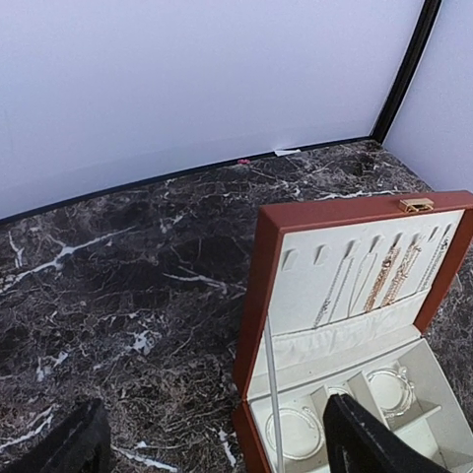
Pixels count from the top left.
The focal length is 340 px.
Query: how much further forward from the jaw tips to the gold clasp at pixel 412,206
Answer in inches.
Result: 5.2 in
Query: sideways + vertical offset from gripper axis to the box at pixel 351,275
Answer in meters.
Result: 0.106 m right, 0.040 m down
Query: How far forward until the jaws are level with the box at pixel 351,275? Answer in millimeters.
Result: 151 mm
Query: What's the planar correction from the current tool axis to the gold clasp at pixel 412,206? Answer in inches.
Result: 5.3 in right, 1.0 in up
